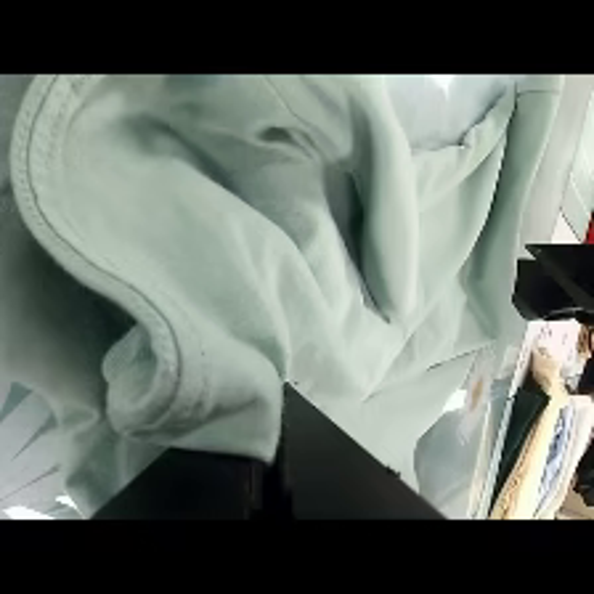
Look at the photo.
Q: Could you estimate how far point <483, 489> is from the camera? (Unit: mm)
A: 863
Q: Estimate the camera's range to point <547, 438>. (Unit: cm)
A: 100.1
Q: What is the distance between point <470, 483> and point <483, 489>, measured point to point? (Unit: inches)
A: 3.3
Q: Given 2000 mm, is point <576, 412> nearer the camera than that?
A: yes
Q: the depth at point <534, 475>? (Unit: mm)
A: 1006
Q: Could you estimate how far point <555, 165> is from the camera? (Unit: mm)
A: 723
